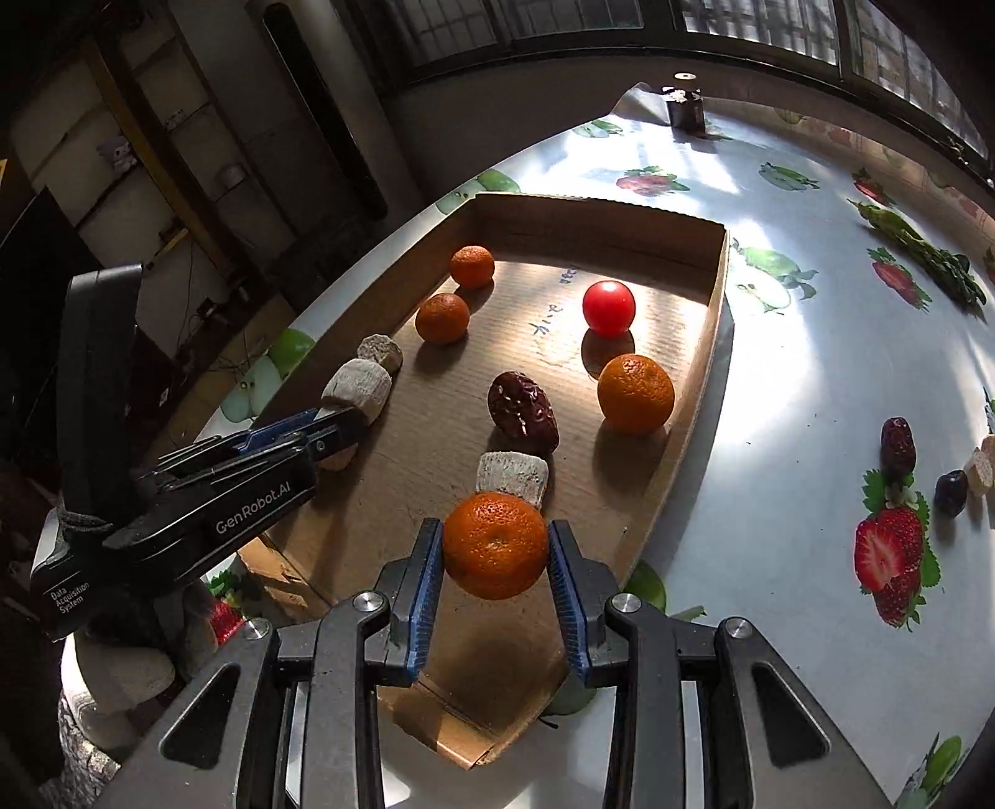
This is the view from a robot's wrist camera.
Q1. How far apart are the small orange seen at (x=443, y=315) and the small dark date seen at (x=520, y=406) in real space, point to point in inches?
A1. 3.4 in

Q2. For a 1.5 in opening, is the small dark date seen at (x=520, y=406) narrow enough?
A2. yes

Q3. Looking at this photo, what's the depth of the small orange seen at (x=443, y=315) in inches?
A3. 8.5 in

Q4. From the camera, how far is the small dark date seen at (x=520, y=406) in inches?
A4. 6.4 in

